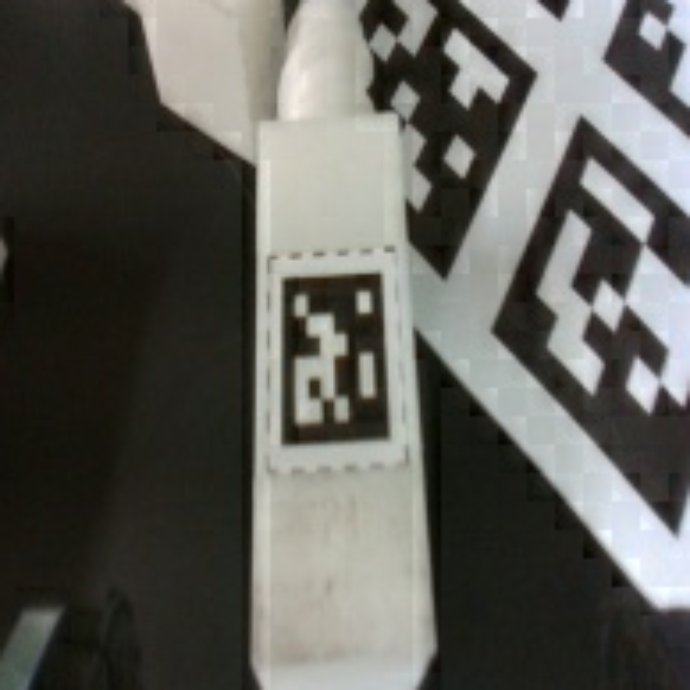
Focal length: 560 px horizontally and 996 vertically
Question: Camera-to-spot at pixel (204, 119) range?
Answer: 0.15 metres

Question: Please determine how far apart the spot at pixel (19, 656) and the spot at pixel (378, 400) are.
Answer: 0.06 metres

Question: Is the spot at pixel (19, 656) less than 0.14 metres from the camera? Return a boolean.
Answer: true

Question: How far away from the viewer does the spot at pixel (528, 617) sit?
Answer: 0.12 metres

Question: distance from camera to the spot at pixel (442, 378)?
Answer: 0.14 metres

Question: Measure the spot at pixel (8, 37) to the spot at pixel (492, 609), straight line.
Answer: 0.16 metres

